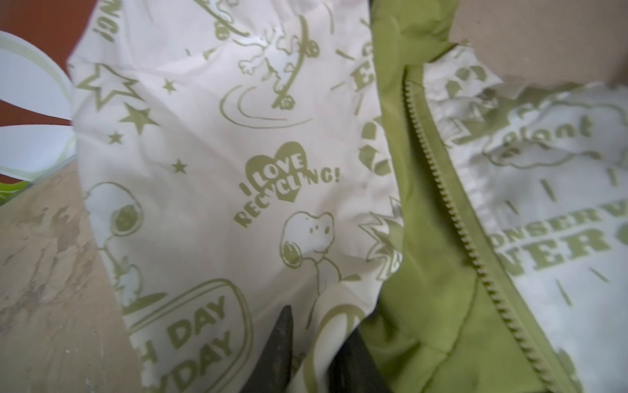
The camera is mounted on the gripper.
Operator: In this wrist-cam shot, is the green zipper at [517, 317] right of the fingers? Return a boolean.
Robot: True
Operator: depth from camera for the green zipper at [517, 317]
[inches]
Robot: 3.5 inches
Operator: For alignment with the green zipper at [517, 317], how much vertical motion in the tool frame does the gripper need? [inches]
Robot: 0.3 inches up
